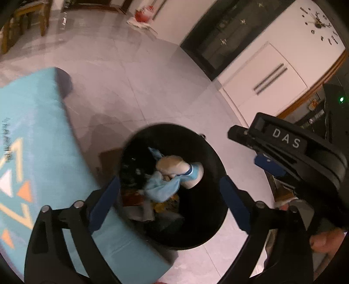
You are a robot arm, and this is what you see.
<question>What's the range from the camera to the surface at (91,95)? Measure in centimetres.</question>
<answer>58.4cm</answer>
<question>What's the range from the camera to the surface at (215,86)? Measure in centimetres.</question>
<answer>154.0cm</answer>
<question>What's the range from the camera to the black bin near (209,227)? Measure in centimetres.</question>
<answer>20.0cm</answer>
